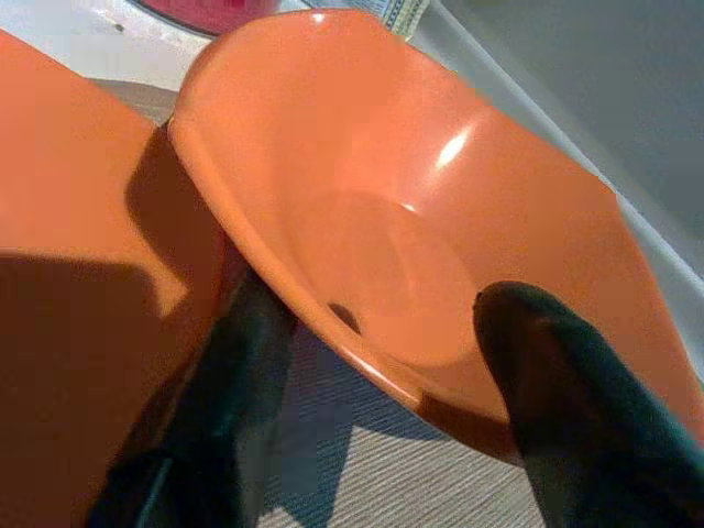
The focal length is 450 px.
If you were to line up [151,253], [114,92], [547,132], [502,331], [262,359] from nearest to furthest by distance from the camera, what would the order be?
1. [262,359]
2. [502,331]
3. [151,253]
4. [114,92]
5. [547,132]

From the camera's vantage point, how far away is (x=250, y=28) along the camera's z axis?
0.13 meters

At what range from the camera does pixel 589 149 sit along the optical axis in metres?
0.34

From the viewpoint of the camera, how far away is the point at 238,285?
0.08m

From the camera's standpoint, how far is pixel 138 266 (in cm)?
12.2

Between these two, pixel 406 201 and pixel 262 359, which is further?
pixel 406 201

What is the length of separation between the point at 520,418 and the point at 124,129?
0.480ft

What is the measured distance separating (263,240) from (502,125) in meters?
0.17

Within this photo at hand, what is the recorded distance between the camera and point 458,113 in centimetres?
21.3

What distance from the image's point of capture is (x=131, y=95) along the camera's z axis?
0.605ft

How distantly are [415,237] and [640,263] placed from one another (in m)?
0.10

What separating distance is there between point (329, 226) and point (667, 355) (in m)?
0.13

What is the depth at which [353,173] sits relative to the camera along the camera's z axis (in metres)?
0.20

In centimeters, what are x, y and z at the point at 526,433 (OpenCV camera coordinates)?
(3.1, 3.1, 7.9)

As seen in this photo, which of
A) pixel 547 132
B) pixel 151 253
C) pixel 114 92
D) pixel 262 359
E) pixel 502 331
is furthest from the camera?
pixel 547 132

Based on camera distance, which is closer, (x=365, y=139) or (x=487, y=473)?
(x=487, y=473)

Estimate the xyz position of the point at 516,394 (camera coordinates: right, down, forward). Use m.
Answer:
(0.030, 0.025, 0.083)

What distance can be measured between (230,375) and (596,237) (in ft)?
0.63

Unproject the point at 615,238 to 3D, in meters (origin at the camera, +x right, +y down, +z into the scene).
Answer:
(0.118, -0.011, 0.201)

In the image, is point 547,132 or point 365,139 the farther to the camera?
point 547,132

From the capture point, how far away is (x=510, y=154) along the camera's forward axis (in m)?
0.21

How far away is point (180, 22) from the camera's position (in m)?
0.24

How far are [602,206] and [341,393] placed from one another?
0.511 feet
